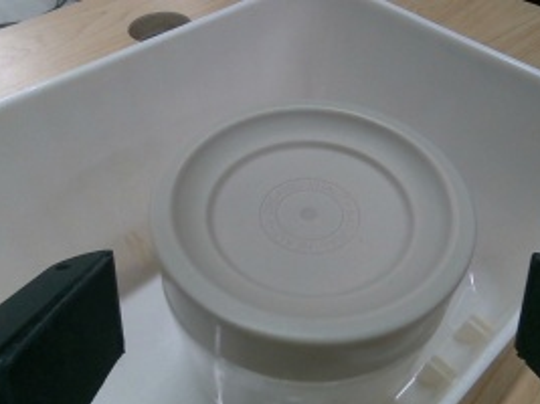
Prompt: distance from camera to the white lid?
(1) 11.1 centimeters
(2) 21.5 centimeters
Response: 1

Prompt: How wide is the white lid, so I know how far to open the claw?
(1) 7.4 centimeters
(2) 10.9 centimeters
(3) 5.0 centimeters
Response: 1

